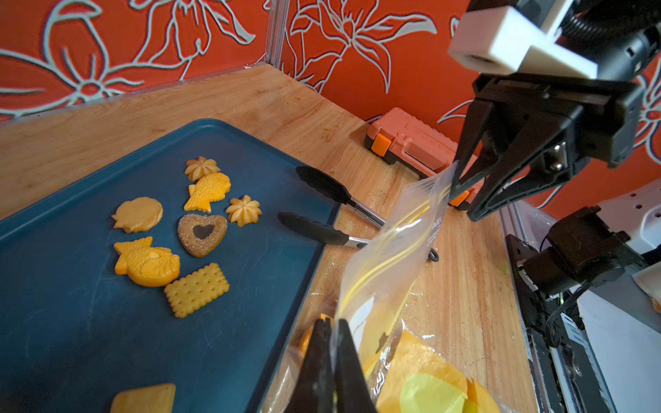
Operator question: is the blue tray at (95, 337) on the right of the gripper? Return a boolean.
False
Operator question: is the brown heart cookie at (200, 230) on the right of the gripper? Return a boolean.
False
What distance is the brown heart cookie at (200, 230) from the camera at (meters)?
About 0.257 meters
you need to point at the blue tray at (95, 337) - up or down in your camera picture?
Down
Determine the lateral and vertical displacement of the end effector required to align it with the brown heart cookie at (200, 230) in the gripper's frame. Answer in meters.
Left: 0.149 meters, down: 0.056 meters
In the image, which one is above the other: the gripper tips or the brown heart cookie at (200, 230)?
The brown heart cookie at (200, 230)
